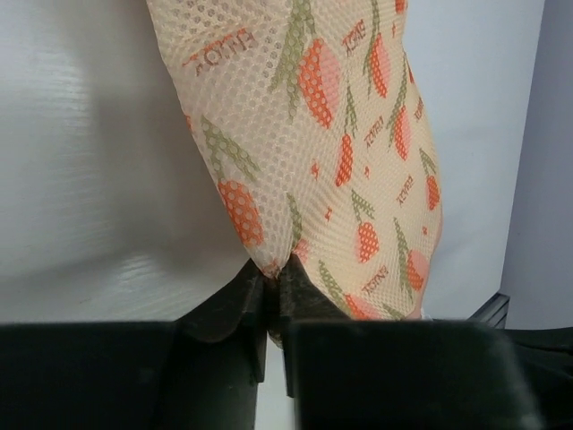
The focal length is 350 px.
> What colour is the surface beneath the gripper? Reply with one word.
White
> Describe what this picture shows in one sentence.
Dark gripper fingers pinch a cream, cloth-like sheet with an orange and green plant print and small lettering, above a pale surface.
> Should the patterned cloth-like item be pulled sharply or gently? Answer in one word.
Gently
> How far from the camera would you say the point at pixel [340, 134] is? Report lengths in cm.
16.6 cm
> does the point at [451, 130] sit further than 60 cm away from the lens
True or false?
false
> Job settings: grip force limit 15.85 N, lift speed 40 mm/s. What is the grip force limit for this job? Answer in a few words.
15.85 N
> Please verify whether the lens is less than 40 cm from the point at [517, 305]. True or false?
false
